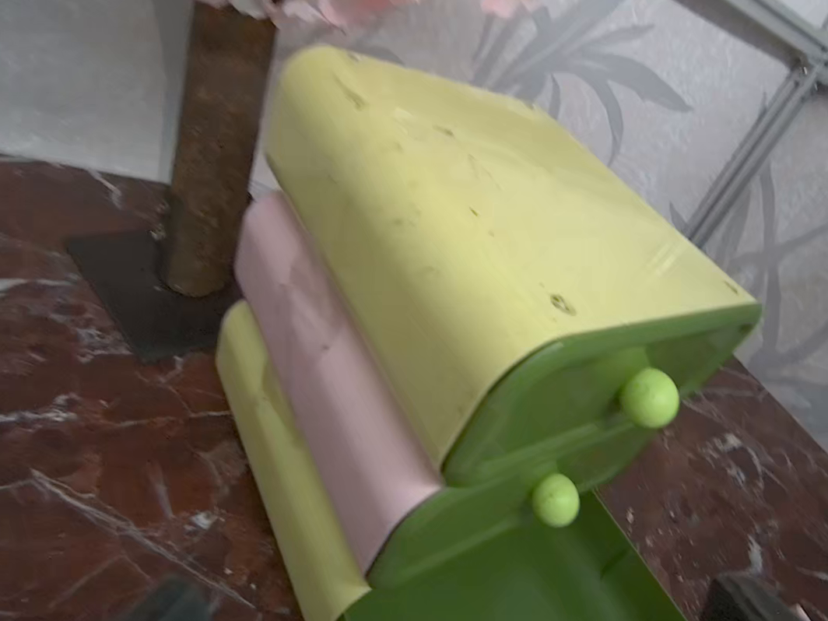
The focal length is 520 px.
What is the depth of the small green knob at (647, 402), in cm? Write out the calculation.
True span ≈ 2.3 cm
Opposite edges: (629, 418), (672, 381)
Apparent span = sqrt((672 - 629)^2 + (418 - 381)^2) = 57 px
Depth = focal length * true span / apparent span = 520 * 2.3 / 57 = 21.0 cm
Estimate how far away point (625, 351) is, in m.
0.192
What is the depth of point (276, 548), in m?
0.305
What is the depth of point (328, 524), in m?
0.246
